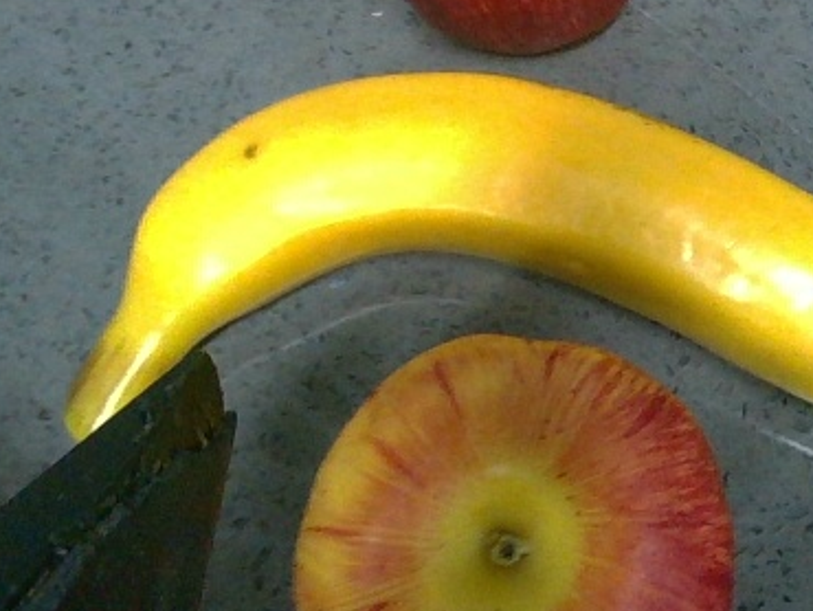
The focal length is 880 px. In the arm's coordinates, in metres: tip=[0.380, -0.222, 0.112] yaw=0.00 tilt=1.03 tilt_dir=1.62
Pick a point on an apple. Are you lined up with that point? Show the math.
Apple: at (515, 532)
Spot straight below the gripper: (563, 432)
Error right in the image ≈ -0.007 m
Error up in the image ≈ -0.014 m
Image right, in the arm's axes = (cos(yaw), sin(yaw)) = (cos(0.00), sin(0.00)) = (1.000, 0.000)
Image up, in the arm's axes = (-sin(yaw), cos(yaw)) = (0.000, 1.000)
Move = error right * image right + error up * image up = -0.007 * (1.000, 0.000) + (-0.014) * (0.000, 1.000) = (-0.007, -0.014) m
Target = tip + move = (0.380, -0.222) + (-0.007, -0.014) = (0.373, -0.236) m
Distance to move = sqrt((-0.007)^2 + (-0.014)^2) = 0.016 m
Lined up (within 0.02 m)? 0.016 < 0.02, so yes
